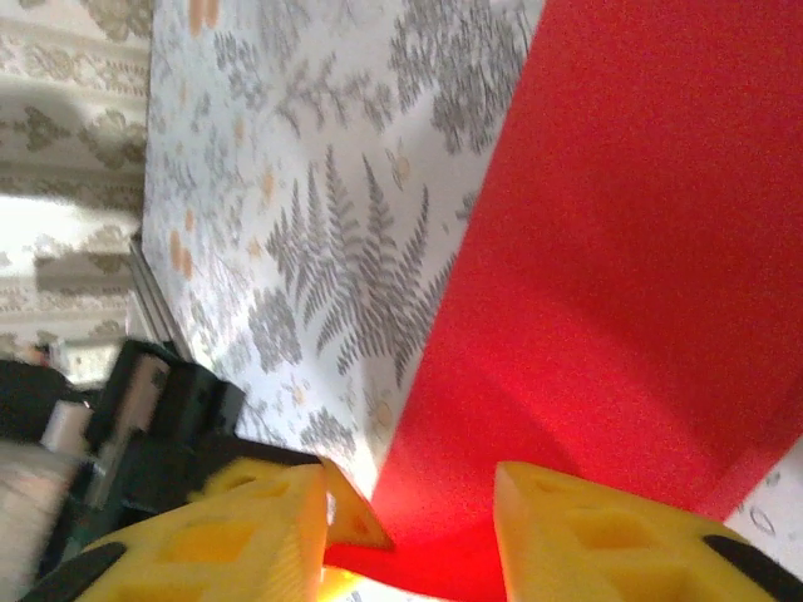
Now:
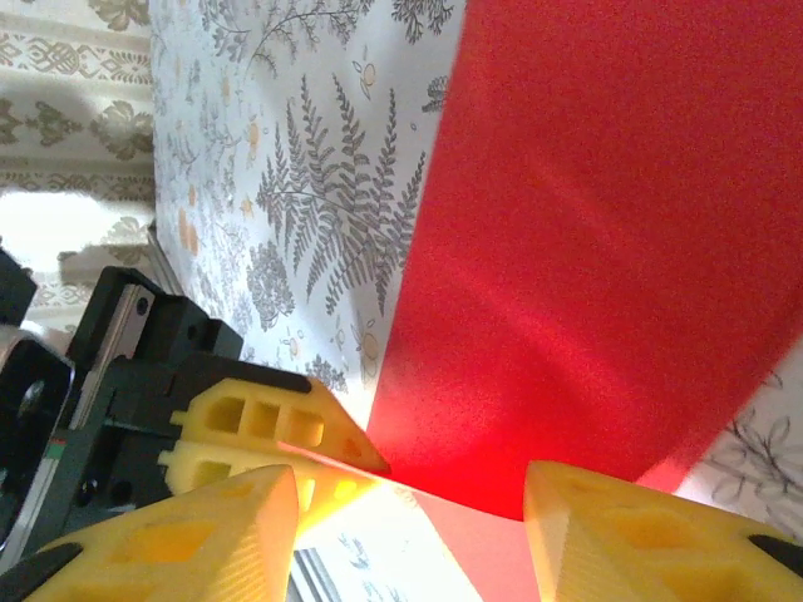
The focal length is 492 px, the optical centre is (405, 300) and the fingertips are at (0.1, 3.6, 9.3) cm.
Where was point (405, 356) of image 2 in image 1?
[418, 434]
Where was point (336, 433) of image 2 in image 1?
[346, 512]
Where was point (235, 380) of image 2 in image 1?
[247, 459]
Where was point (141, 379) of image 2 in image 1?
[159, 459]
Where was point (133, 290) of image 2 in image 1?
[149, 362]
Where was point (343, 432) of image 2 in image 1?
[352, 510]
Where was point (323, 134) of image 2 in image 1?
[347, 207]
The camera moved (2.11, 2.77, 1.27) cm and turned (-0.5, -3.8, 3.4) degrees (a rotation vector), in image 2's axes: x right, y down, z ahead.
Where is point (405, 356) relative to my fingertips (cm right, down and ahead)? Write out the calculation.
Same point in image 1: (418, 434)
Lens distortion: small
Without the rotation = (418, 434) rotated by (0.5, 3.8, -3.4) degrees = (459, 428)
Disparity in y = 428 - 356 = 72 px
Pixels from centre = 428 - 300 = 128 px
Depth = (focal length * move down - pixels from centre * move ahead) / disparity = (492 * 2.77 - 128 * 1.27) / 72 = (1362.84 - 162.56) / 72 = 1200.28 / 72 = 16.7 cm
Right of the camera = (x - centre x) * depth / focal length = (405 - 405) * 16.7 / 492 = 0.0 cm
Down from the camera = (y - centre y) * depth / focal length = (356 - 300) * 16.7 / 492 = 1.9 cm
From the fingertips = (right, down, depth) - fingertips = (0.0, 1.9, 16.7) - (0.1, 3.6, 9.3) = (-0.1, -1.7, 7.4) cm
Would closing now pinch that exact spot? no
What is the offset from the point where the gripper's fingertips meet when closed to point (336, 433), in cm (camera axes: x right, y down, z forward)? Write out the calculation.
Same point in image 1: (346, 512)
Lens distortion: small
Without the rotation = (346, 512) rotated by (0.5, 3.8, -3.4) degrees = (391, 508)
Disparity in y = 508 - 433 = 75 px
Pixels from centre = 508 - 300 = 208 px
Depth = (focal length * move down - pixels from centre * move ahead) / disparity = (492 * 2.77 - 208 * 1.27) / 75 = (1362.84 - 264.16) / 75 = 1098.68 / 75 = 14.6 cm
Right of the camera = (x - centre x) * depth / focal length = (336 - 405) * 14.6 / 492 = -2.0 cm
Down from the camera = (y - centre y) * depth / focal length = (433 - 300) * 14.6 / 492 = 3.9 cm
From the fingertips = (right, down, depth) - fingertips = (-2.0, 3.9, 14.6) - (0.1, 3.6, 9.3) = (-2.1, 0.3, 5.3) cm
Would closing now pinch that exact spot? no
